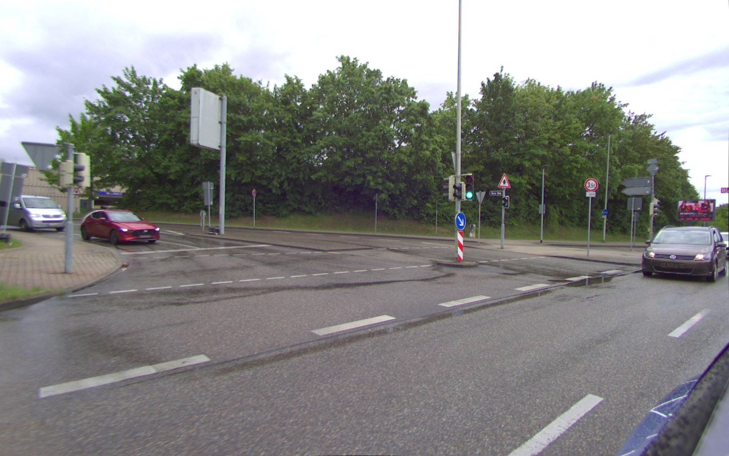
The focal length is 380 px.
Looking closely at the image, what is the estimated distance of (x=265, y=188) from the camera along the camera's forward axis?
117ft

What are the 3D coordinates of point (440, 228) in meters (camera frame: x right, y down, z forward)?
(7.70, 0.48, 35.82)

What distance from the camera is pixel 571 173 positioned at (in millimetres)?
41619

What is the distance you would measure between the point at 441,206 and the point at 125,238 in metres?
27.2

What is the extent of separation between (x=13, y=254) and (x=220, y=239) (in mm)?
9078

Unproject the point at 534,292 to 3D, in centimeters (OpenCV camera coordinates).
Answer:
(393, 148, 849)

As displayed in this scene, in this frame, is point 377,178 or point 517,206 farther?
point 517,206

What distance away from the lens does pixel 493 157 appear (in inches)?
1382

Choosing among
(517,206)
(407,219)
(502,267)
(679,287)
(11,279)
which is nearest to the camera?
(11,279)

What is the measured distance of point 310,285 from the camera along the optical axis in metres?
8.70

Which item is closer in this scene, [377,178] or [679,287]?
[679,287]

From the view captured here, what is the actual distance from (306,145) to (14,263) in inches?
1025

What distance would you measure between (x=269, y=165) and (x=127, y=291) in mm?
25846

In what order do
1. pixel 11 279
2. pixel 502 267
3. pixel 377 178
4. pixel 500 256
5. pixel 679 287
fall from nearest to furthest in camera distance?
pixel 11 279 → pixel 679 287 → pixel 502 267 → pixel 500 256 → pixel 377 178

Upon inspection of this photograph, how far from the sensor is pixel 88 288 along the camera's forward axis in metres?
7.95

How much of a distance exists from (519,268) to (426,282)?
4.69 m

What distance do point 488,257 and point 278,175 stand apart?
881 inches

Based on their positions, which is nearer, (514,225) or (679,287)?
(679,287)

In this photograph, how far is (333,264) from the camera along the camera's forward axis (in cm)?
1240

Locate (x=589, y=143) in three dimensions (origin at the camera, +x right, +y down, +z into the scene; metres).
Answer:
(22.10, -7.36, 36.18)

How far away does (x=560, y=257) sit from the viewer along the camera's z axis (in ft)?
53.8

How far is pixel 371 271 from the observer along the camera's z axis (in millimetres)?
11163

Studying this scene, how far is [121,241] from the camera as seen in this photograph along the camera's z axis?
17055 mm
